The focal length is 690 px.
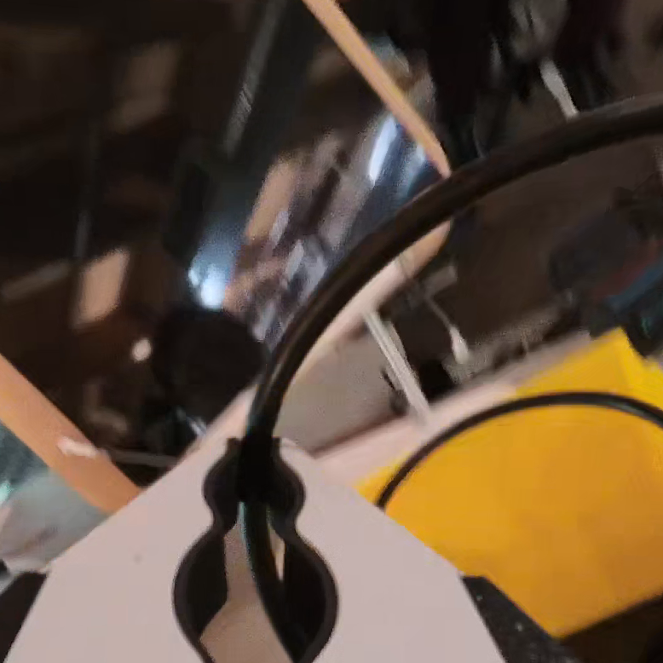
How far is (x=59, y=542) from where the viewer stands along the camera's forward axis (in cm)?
71.2

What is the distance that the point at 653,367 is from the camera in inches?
14.89

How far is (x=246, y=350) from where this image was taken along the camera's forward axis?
471mm

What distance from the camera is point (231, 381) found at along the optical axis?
0.47 meters

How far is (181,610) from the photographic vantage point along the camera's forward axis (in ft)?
0.26

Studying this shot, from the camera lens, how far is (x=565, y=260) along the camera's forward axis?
551mm

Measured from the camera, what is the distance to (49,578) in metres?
0.08
